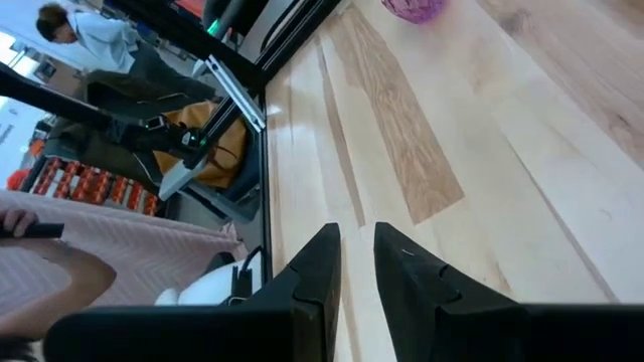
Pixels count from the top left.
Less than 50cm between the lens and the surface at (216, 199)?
No.
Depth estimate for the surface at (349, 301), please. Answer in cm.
27.9cm.
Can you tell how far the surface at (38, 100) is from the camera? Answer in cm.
56.5cm.
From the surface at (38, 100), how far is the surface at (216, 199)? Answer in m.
0.645m.
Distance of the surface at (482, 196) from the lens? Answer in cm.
22.7cm.
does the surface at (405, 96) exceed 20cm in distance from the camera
Yes.
